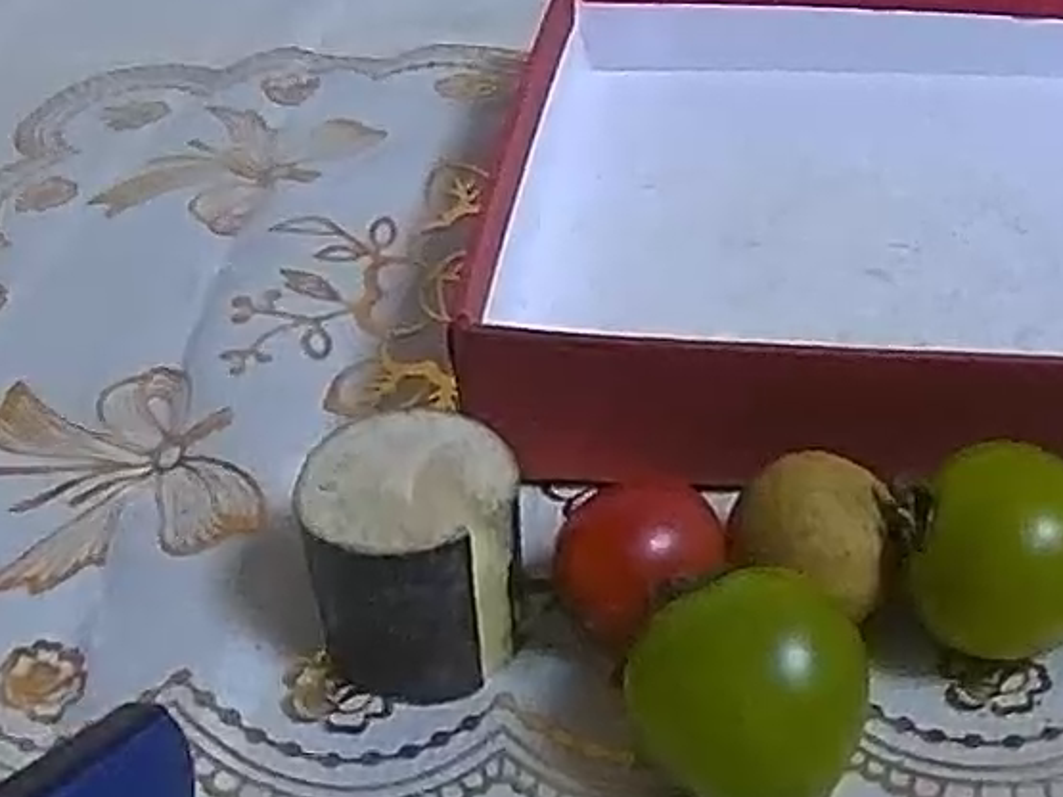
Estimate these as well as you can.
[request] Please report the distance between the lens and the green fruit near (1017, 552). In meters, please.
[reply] About 0.212 m
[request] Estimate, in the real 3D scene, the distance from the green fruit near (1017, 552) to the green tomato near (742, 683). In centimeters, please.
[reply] About 5.0 cm
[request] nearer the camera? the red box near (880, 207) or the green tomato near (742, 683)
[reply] The green tomato
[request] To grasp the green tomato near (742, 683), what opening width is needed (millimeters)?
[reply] About 34 mm
